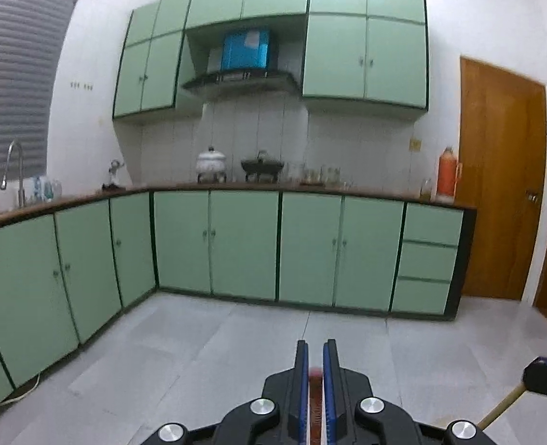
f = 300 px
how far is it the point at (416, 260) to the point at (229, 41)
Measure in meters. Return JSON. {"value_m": 2.04}
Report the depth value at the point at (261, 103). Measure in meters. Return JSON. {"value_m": 2.25}
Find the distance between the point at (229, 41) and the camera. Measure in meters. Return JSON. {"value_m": 1.93}
